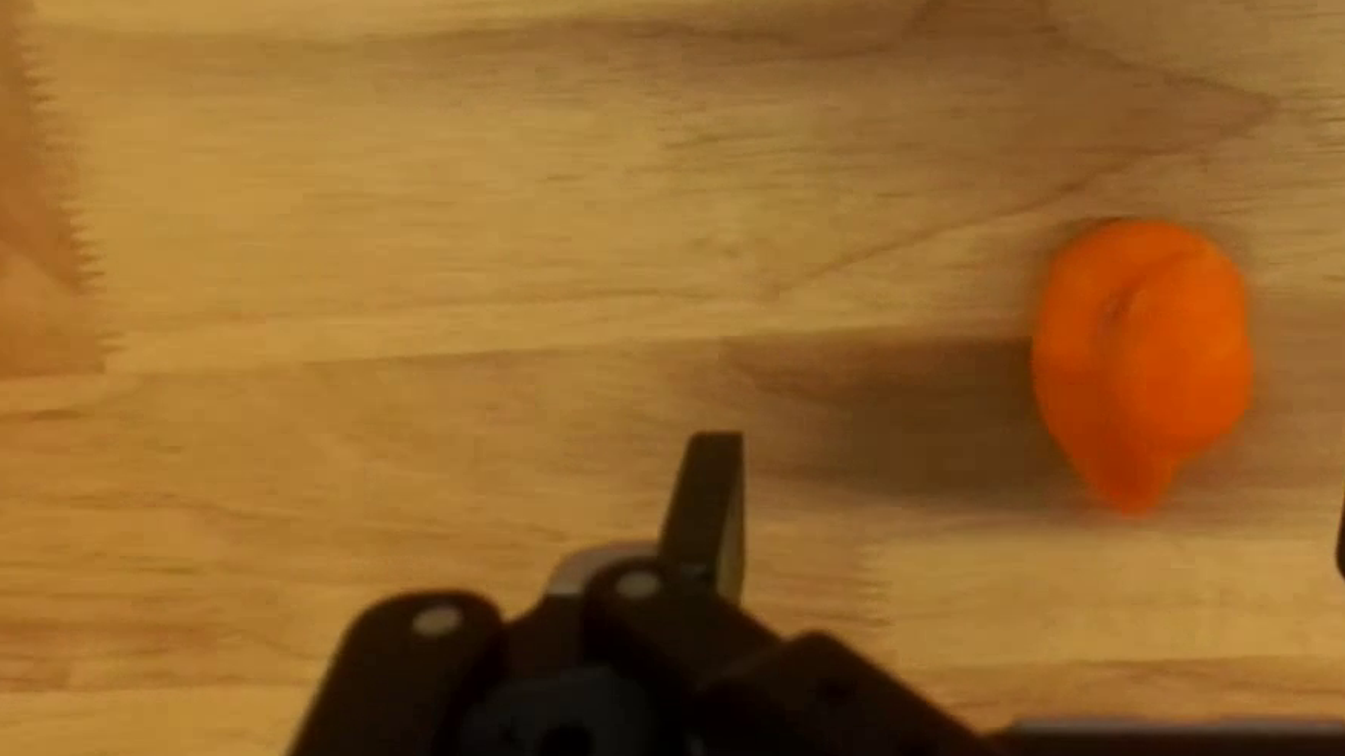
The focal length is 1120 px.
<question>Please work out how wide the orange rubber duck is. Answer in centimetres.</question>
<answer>4.0 centimeters</answer>
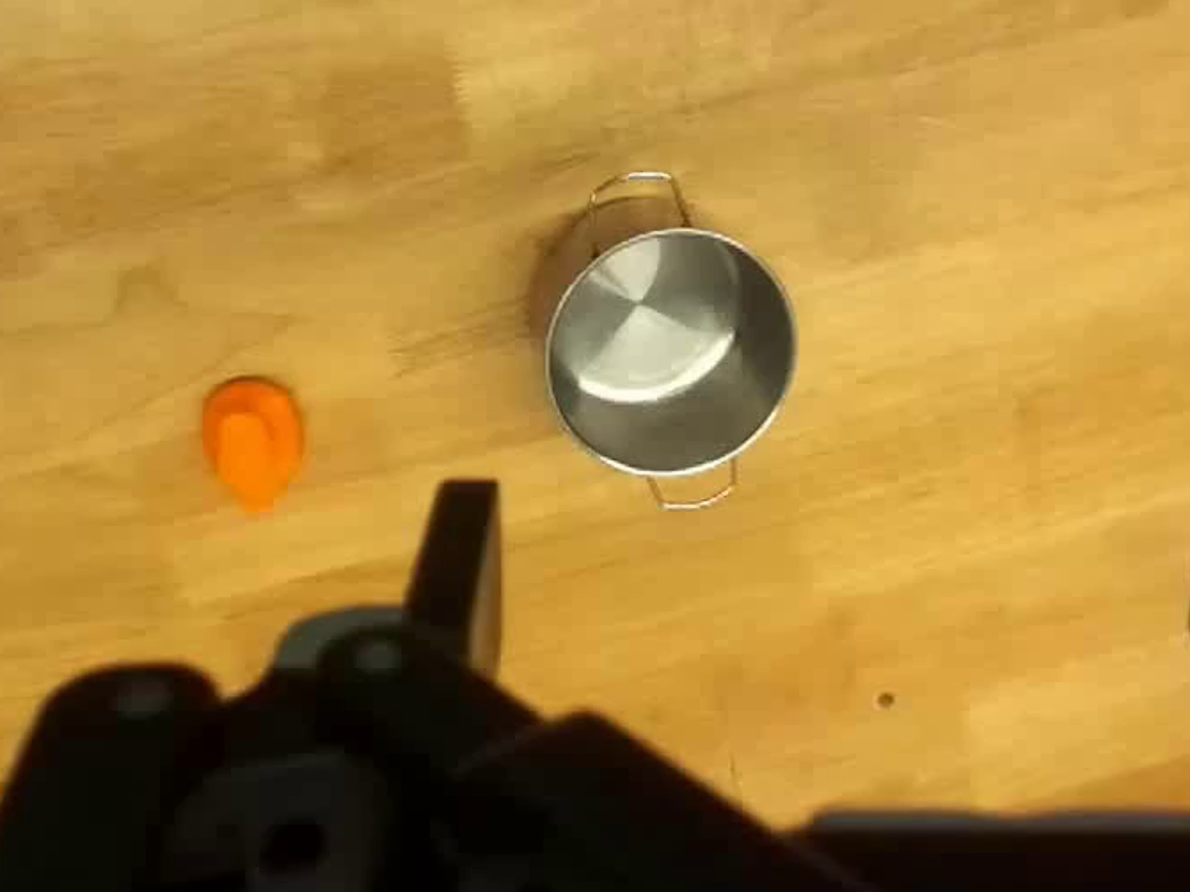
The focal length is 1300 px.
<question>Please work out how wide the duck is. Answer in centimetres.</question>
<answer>4.0 centimeters</answer>
